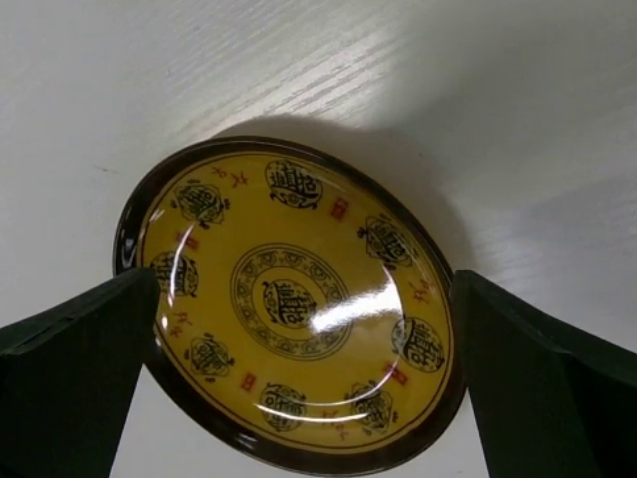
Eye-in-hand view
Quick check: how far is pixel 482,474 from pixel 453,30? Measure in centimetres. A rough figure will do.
18
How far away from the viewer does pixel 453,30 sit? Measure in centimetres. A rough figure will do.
15
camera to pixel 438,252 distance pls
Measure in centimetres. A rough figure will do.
17
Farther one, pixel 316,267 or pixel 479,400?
pixel 316,267
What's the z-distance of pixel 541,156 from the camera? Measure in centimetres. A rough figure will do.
16
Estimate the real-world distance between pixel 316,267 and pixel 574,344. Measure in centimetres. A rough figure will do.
12
